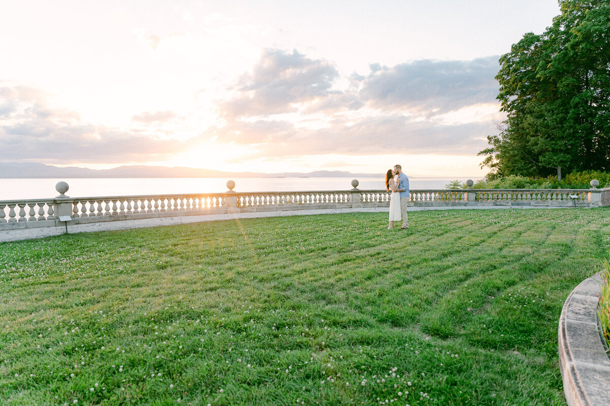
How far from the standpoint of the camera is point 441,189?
23.7 m

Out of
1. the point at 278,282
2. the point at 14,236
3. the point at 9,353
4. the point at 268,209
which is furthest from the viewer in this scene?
the point at 268,209

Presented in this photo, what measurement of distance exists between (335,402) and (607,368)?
235 cm

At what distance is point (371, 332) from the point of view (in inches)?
155

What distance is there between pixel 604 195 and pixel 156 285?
29.5 metres

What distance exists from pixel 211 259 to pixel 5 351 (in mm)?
4444

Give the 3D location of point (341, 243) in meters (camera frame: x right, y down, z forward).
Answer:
(1.15, 1.28, 9.73)

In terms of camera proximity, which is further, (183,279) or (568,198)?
(568,198)

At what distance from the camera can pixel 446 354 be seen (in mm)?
3402

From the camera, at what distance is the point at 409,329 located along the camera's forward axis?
406 centimetres

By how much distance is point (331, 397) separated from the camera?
279 centimetres

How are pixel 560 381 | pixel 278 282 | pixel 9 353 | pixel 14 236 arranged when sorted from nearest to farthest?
1. pixel 560 381
2. pixel 9 353
3. pixel 278 282
4. pixel 14 236

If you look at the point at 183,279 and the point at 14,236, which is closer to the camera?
the point at 183,279

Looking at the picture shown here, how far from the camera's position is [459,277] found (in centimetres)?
608

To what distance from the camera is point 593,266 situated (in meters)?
6.50

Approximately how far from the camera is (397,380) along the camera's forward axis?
296 cm

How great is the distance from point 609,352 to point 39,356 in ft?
20.0

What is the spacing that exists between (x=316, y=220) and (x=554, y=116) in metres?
27.8

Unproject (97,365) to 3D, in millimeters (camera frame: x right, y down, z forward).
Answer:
(-2269, 1772, 3373)

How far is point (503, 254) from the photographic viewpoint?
25.8ft

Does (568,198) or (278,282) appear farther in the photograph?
(568,198)

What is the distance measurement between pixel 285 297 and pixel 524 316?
11.5 ft

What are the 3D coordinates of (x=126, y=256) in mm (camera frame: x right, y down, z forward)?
(-5005, 1499, 8672)
